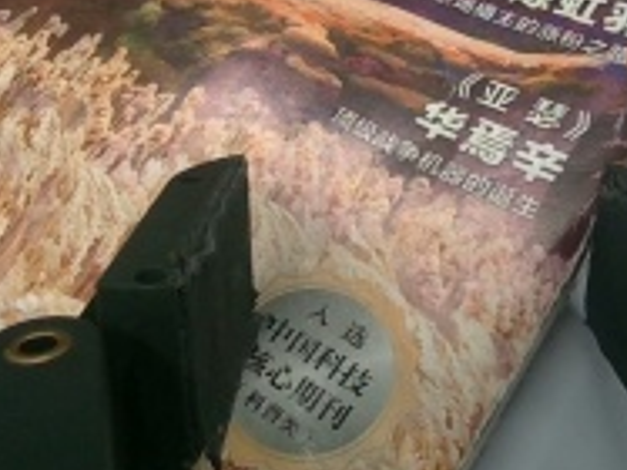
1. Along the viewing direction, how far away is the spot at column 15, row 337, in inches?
2.7
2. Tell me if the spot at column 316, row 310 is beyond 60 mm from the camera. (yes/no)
yes
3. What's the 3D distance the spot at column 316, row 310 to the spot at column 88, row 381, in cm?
4.6
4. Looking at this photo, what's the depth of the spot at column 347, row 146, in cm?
11.7
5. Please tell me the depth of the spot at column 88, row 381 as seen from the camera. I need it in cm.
6.2
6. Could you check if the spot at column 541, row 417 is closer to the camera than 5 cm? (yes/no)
no
